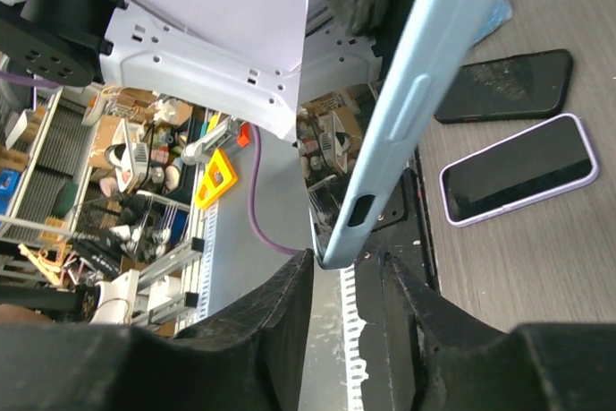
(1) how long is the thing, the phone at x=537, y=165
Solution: 15.2cm.
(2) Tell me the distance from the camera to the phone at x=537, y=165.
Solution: 37.9cm.
